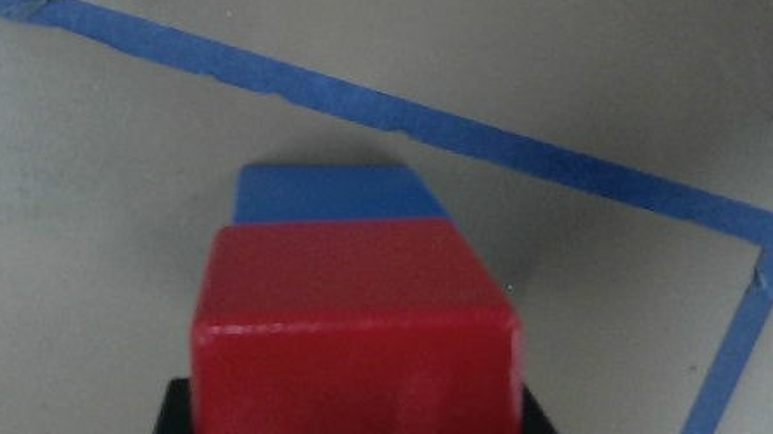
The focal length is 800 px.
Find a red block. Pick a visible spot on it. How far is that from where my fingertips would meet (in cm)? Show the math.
Where the fingertips would meet: pixel (342, 419), depth ~ 16.0 cm
Red block: pixel (358, 370), depth ~ 12.2 cm
Forward = object depth - fingertip depth = 12.2 - 16.0 = -3.8 cm
Right of the fingertips ~ 0.0 cm
Down from the fingertips ~ -2.1 cm
Total distance = sqrt(forward**2 + right**2 + down**2) = sqrt((-3.8)**2 + 0.0**2 + (-2.1)**2) = 4.3 cm
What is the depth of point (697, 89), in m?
0.218
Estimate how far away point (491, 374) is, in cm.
12.3
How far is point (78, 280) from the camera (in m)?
0.223
